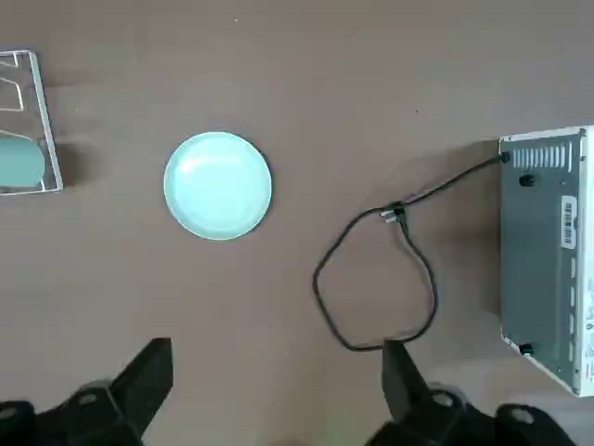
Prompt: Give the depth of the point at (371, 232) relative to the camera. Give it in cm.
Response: approximately 64.8 centimetres

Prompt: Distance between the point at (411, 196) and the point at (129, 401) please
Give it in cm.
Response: approximately 59.6 centimetres

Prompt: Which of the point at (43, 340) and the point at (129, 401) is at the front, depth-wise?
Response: the point at (129, 401)

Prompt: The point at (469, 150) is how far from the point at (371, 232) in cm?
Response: approximately 22.0 centimetres

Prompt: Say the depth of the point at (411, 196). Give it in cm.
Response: approximately 63.8 centimetres

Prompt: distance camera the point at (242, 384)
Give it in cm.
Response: approximately 69.2 centimetres

